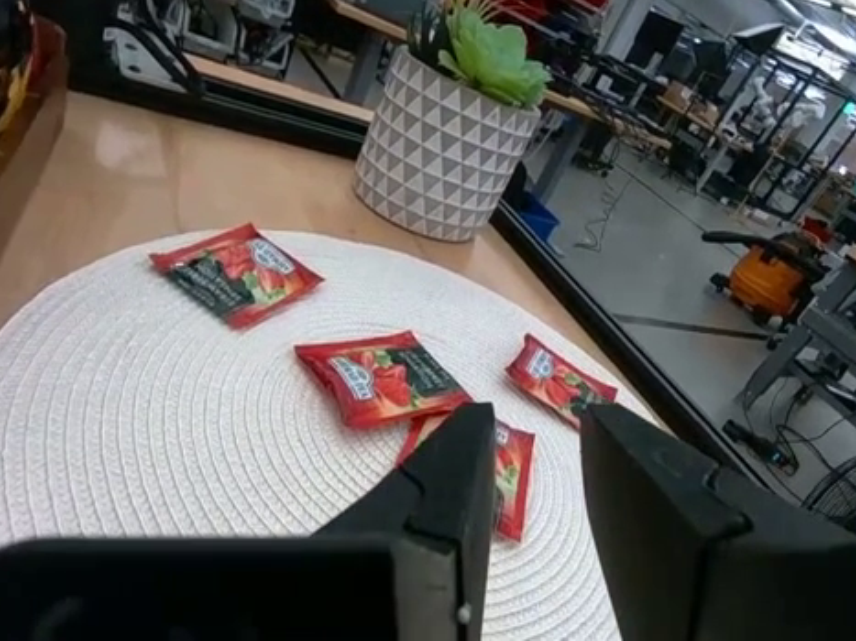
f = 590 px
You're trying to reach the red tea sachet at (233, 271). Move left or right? Left.
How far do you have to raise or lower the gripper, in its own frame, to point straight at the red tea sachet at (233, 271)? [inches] Down 1.5 inches.
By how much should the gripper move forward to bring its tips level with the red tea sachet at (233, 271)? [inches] 8.7 inches.
